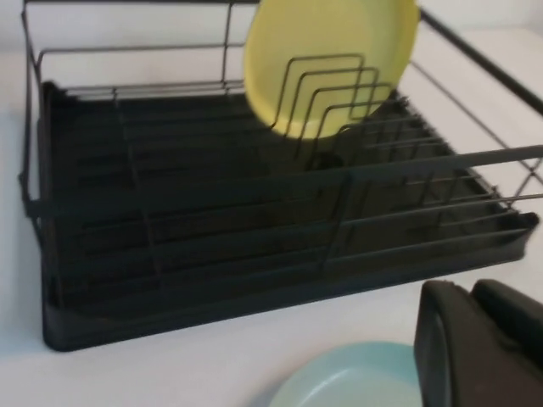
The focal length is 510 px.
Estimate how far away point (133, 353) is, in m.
0.37
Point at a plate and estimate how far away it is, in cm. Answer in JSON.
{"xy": [353, 44], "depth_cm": 50.7}
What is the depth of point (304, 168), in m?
0.53
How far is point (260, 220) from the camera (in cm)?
46.3
